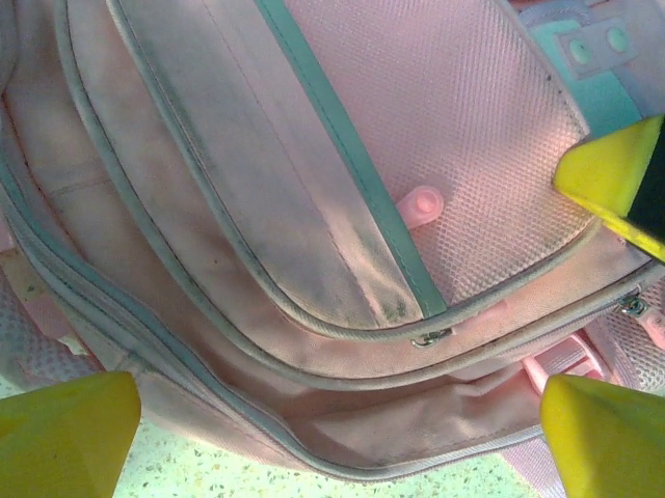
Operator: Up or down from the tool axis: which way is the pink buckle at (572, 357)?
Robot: down
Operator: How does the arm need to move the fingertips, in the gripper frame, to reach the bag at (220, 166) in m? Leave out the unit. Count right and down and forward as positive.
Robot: [-0.042, -0.034, 0.072]
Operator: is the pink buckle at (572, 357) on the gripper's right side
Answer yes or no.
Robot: Yes
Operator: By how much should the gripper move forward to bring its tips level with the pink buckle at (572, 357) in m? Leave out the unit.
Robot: 0.080
